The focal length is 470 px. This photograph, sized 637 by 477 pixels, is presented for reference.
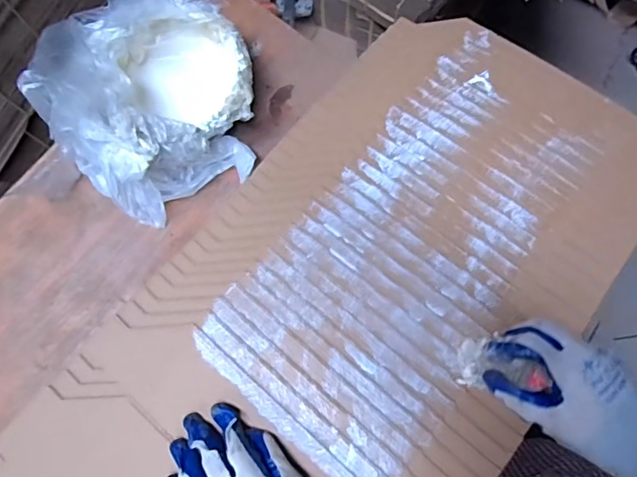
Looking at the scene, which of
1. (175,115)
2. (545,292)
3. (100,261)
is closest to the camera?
(545,292)

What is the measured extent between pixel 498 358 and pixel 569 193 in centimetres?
27.3

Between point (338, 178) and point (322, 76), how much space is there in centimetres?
16.1

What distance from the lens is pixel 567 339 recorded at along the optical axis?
1.242ft

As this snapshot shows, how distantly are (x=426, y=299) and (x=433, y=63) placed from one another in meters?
0.321

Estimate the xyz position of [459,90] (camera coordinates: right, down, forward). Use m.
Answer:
(0.184, -0.192, 0.619)

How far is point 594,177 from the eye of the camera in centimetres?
58.3

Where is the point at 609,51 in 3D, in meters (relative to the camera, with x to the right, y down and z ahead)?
(0.890, -0.572, 1.460)

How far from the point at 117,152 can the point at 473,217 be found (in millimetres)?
413

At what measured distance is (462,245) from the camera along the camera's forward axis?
0.546 meters

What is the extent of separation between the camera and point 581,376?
0.356 metres

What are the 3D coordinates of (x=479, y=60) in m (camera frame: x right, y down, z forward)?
(0.214, -0.236, 0.637)

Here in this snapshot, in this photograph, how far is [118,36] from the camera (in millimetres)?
568

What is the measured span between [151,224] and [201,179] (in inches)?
3.34

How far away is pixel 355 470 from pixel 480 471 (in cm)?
12.6

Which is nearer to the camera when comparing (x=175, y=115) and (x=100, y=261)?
(x=100, y=261)

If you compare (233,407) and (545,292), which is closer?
(233,407)

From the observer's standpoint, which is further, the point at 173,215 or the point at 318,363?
the point at 173,215

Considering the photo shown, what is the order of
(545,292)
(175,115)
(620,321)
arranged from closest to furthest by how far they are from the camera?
1. (545,292)
2. (175,115)
3. (620,321)

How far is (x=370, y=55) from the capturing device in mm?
640

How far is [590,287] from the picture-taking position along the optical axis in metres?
0.544

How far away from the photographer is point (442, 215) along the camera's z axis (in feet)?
1.834

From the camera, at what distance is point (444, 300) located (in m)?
0.526
